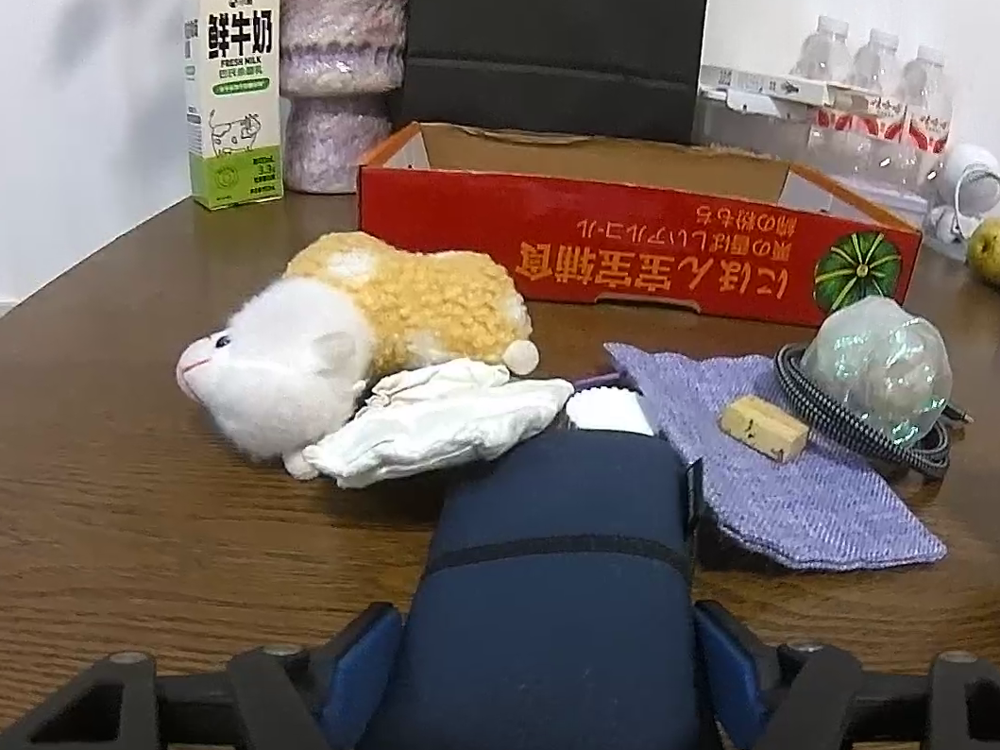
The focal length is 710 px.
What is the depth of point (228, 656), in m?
0.162
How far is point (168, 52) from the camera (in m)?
0.599
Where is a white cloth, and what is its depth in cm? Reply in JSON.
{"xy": [463, 411], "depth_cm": 19.7}
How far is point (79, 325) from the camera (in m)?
0.325
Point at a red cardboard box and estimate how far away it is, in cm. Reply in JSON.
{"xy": [588, 219], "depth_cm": 35.5}
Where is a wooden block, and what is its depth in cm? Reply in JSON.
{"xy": [751, 419], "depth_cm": 26.2}
